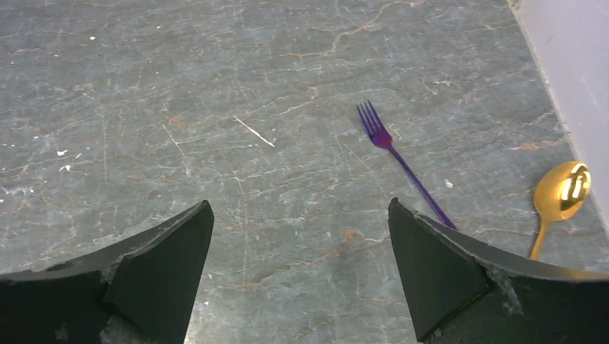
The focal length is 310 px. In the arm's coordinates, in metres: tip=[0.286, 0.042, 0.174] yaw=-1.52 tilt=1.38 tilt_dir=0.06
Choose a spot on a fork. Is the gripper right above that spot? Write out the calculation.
Fork: pixel (377, 132)
Going straight down, the gripper lands at: (305, 273)
Error right in the picture ≈ 0.086 m
Error up in the picture ≈ 0.162 m
Picture right, in the arm's axes = (cos(yaw), sin(yaw)) = (cos(-1.52), sin(-1.52)) = (0.051, -0.999)
Picture up, in the arm's axes = (-sin(yaw), cos(yaw)) = (0.999, 0.051)
Move = error right * picture right + error up * picture up = 0.086 * (0.051, -0.999) + 0.162 * (0.999, 0.051) = (0.166, -0.078) m
New position = tip + move = (0.286, 0.042) + (0.166, -0.078) = (0.452, -0.036) m
Distance to move = sqrt(0.166^2 + (-0.078)^2) = 0.183 m
Lined up (within 0.02 m)? 0.183 >= 0.02, so no
